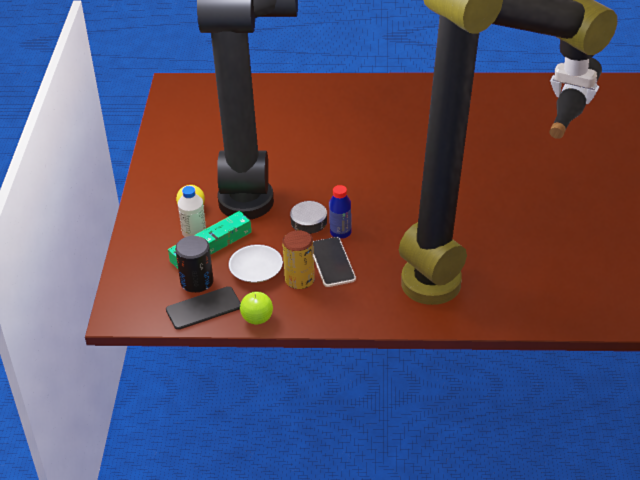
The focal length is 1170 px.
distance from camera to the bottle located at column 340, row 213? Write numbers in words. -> Two hundred sixty-six centimetres
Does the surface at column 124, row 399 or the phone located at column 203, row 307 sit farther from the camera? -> The surface at column 124, row 399
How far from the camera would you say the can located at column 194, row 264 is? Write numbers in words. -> Two hundred fifty-three centimetres
